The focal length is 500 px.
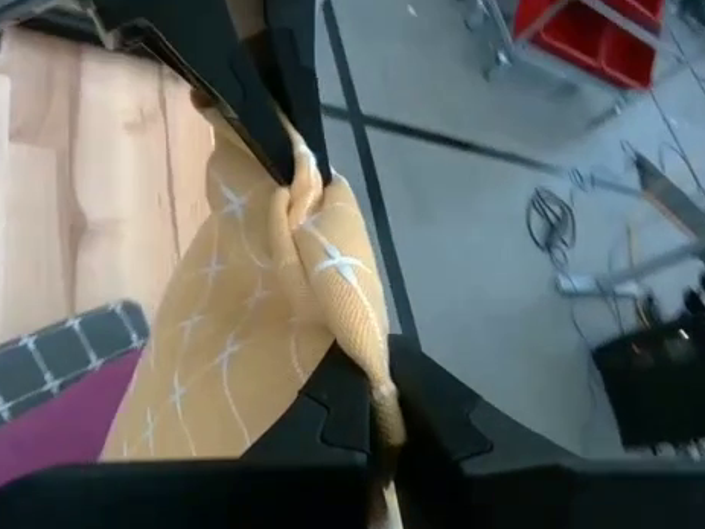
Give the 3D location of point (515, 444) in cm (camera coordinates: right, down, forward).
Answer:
(2.0, 2.3, 6.3)

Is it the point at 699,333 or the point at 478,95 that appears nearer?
the point at 699,333

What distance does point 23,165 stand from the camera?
1.217ft

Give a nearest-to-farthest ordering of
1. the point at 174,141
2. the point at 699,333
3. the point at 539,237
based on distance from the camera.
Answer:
the point at 174,141
the point at 699,333
the point at 539,237

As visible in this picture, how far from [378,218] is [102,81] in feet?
5.328

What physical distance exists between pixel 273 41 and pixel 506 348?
7.203ft

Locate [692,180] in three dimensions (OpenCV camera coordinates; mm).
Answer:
(2590, -640, 3895)

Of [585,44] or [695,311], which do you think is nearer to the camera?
[695,311]

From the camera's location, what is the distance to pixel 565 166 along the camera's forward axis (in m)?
3.125

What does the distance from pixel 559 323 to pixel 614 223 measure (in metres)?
1.136

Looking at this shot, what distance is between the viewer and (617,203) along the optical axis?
3.353 meters

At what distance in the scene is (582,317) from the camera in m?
2.619

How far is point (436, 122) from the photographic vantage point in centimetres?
251.4

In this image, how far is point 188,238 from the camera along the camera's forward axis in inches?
16.96

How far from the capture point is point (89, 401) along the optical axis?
0.322 m

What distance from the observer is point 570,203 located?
9.823ft

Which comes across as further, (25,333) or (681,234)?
(681,234)

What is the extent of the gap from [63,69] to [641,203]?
3871 mm

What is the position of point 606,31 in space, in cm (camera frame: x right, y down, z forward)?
(148.8, -136.9, 297.1)

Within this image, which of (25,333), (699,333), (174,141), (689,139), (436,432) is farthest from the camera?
(689,139)

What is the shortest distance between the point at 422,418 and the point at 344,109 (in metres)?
2.215

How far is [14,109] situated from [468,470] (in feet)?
1.509

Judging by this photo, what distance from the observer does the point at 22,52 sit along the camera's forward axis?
0.404m
